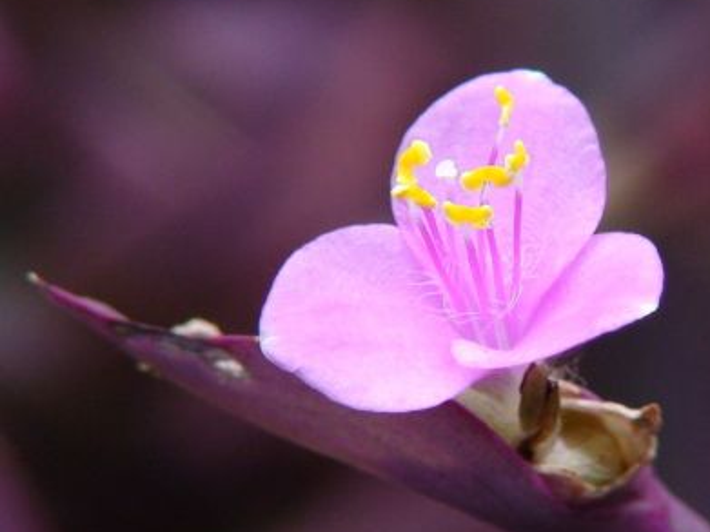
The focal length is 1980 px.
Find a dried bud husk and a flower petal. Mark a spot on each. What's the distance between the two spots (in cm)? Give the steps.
Dried bud husk: at (569, 431), depth ≈ 10.2 cm
Flower petal: at (543, 178), depth ≈ 10.8 cm
Offset across the image ≈ 1.3 cm
Depth offset = 10.8 − 10.2 = 0.6 cm
Straight-line distance = √(offset across the image² + depth offset²) = √(1.3² + 0.6²) = 1.4 cm
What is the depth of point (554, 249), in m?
0.10
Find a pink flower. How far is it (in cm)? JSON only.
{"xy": [463, 256], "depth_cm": 11.2}
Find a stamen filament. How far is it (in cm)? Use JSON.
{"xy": [516, 244], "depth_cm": 10.9}
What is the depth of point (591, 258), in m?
0.10
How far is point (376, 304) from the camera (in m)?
0.10
